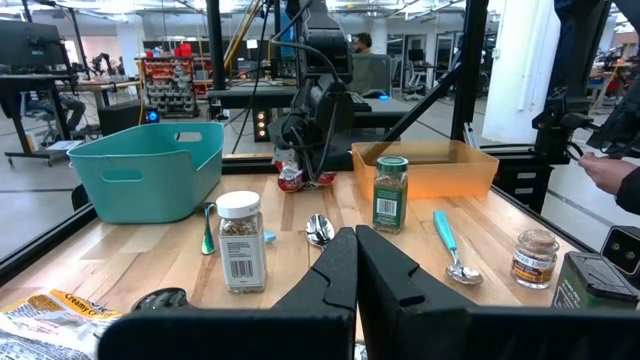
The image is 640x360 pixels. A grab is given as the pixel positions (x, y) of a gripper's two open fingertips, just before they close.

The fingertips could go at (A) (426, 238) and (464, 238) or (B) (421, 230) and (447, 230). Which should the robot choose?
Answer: A

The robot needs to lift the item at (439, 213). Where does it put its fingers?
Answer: [[436, 246], [462, 246]]

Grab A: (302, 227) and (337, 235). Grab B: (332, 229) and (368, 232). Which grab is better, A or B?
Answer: A

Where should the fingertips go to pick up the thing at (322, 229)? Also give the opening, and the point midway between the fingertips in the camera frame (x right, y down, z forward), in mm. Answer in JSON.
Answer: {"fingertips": [[300, 232], [335, 236]], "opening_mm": 53, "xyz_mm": [-7, 74, 471]}

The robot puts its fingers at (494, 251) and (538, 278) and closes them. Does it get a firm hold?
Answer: No

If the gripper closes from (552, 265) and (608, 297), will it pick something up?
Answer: No

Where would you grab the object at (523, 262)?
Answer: [[504, 253], [566, 264]]

